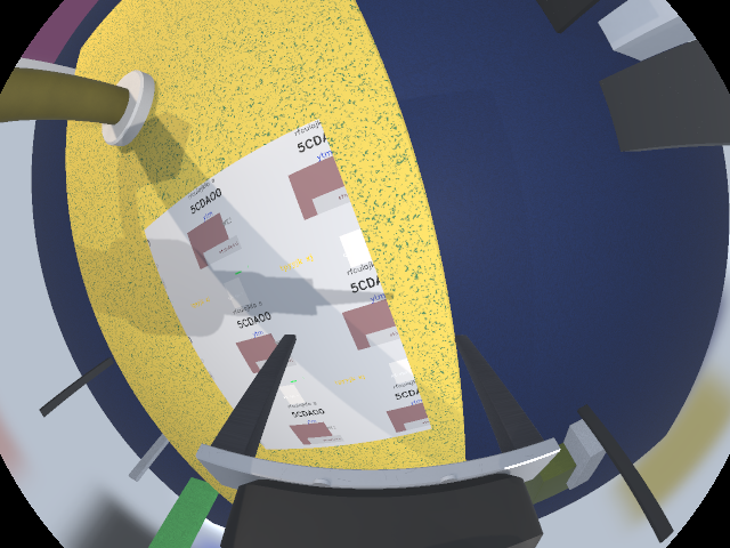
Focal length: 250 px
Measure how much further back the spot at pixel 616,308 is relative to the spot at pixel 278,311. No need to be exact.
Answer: 79 centimetres
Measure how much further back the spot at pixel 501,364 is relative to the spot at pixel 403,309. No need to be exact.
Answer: 93 centimetres
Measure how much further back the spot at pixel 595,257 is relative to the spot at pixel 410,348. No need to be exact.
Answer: 74 centimetres
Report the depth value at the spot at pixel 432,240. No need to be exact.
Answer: 17 centimetres
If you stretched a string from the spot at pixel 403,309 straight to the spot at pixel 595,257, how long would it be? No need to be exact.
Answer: 140 centimetres
